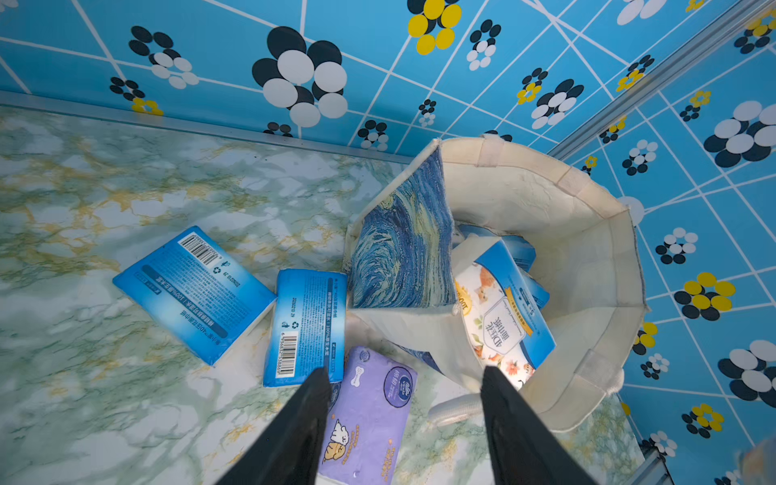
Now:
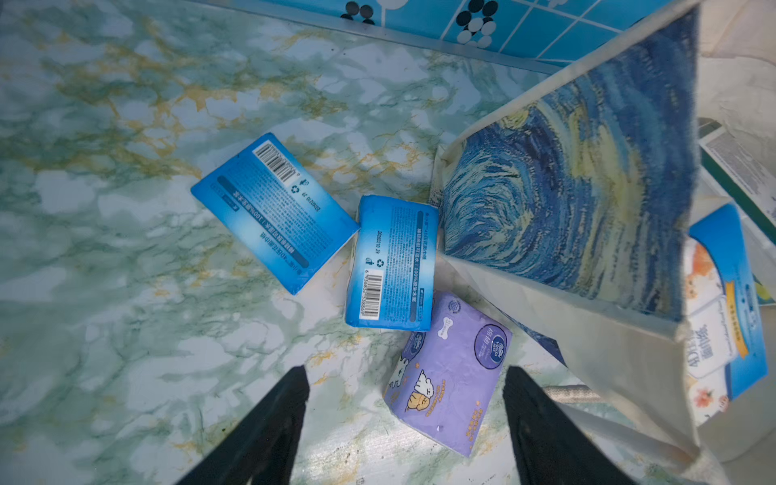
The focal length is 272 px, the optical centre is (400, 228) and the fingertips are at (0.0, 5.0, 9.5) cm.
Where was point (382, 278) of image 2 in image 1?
[297, 338]
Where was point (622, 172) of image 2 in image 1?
[431, 228]
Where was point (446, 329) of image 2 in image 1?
[358, 377]
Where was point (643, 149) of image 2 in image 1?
[434, 214]
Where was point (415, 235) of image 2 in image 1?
[326, 297]
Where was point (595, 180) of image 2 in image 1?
[423, 234]
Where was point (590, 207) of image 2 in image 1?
[424, 251]
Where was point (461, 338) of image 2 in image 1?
[371, 383]
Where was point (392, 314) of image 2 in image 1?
[307, 369]
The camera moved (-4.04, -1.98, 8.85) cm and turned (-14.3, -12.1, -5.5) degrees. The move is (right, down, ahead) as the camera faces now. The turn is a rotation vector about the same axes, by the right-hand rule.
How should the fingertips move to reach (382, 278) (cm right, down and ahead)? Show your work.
In image 1: (297, 338)
Lens distortion: small
With the camera's turn undone = (297, 338) rotated by (14.3, 12.1, 5.5) degrees = (357, 255)
Disparity in x = 357 - 382 = -25 px
Pixels from centre = 357 - 400 = -43 px
Depth = (focal length * move right - pixels from centre * move ahead) / disparity = (272 * (-4.04) - (-43) * 8.85) / (-25) = (-1098.88 - (-380.55)) / (-25) = -718.33 / (-25) = 28.7 cm
Right of the camera ≈ -1.9 cm
Down from the camera ≈ 5.0 cm
From the fingertips = (right, down, depth) - fingertips = (-1.9, 5.0, 28.7) - (0.0, 5.0, 9.5) = (-1.9, 0.0, 19.2) cm
If I closed now, would that point be between the fingertips? no
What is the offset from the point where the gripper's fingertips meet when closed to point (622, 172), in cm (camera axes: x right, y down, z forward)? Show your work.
In image 1: (431, 228)
Lens distortion: small
With the camera's turn undone = (431, 228) rotated by (14.3, 12.1, 5.5) degrees = (497, 163)
Disparity in x = 497 - 622 = -125 px
Pixels from centre = 497 - 400 = 97 px
Depth = (focal length * move right - pixels from centre * move ahead) / disparity = (272 * (-4.04) - 97 * 8.85) / (-125) = (-1098.88 - 858.45) / (-125) = -1957.33 / (-125) = 15.7 cm
Right of the camera ≈ 12.8 cm
Down from the camera ≈ -3.0 cm
From the fingertips = (right, down, depth) - fingertips = (12.8, -3.0, 15.7) - (0.0, 5.0, 9.5) = (12.8, -8.0, 6.2) cm
If I closed now, would that point be between the fingertips? no
